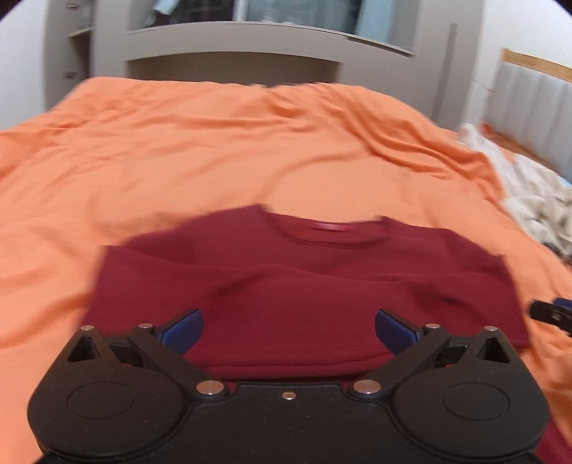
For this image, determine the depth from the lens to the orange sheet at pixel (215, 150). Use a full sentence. The orange sheet at pixel (215, 150) appears at a camera distance of 53.3 centimetres.
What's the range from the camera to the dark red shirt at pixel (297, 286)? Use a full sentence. The camera's distance to the dark red shirt at pixel (297, 286) comes out to 24.7 centimetres.
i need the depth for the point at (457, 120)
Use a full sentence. The point at (457, 120) appears at a camera distance of 156.5 centimetres.
